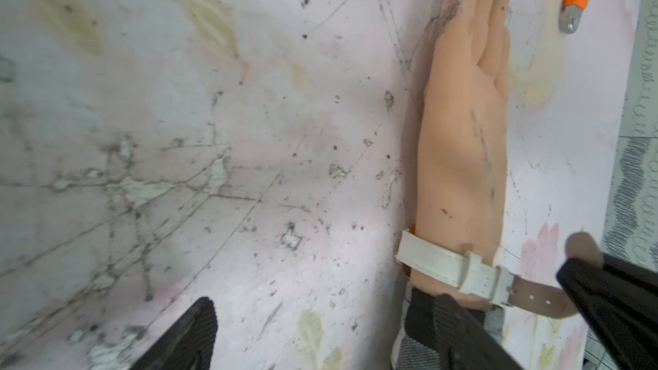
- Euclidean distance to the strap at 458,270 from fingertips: 7.6 centimeters
